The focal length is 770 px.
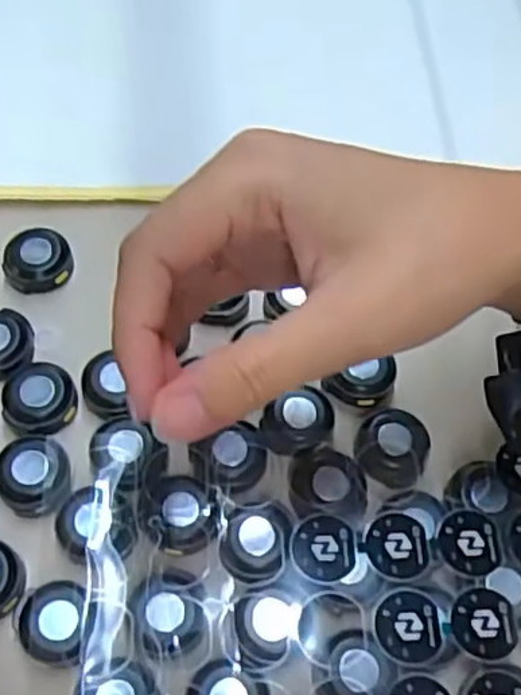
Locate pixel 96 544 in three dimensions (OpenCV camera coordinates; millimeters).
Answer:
(-61, 73, 279)

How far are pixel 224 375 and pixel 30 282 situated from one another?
170mm

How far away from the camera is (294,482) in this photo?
0.298 metres

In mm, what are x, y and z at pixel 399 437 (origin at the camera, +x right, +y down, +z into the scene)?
(55, 36, 306)

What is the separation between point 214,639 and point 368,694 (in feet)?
0.183

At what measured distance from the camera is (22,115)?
0.673 metres

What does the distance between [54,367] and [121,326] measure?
12.2cm

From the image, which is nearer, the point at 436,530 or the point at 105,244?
the point at 436,530

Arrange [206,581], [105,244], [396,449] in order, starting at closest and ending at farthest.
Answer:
[206,581] → [396,449] → [105,244]

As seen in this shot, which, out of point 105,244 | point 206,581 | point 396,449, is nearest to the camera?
point 206,581

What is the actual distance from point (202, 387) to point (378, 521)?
0.118m

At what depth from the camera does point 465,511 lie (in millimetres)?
294

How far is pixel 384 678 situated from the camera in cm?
26.3

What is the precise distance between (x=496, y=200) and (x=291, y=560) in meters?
0.145

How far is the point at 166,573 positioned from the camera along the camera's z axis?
27.7cm

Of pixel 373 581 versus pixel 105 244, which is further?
pixel 105 244

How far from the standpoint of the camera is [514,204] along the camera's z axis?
0.734 ft

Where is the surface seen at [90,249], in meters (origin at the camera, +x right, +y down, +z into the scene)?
(-0.079, -0.044, 0.359)

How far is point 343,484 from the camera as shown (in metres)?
0.298

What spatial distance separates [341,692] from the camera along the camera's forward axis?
260mm

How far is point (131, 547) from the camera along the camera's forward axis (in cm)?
28.0

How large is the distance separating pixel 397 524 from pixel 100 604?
11.3 centimetres
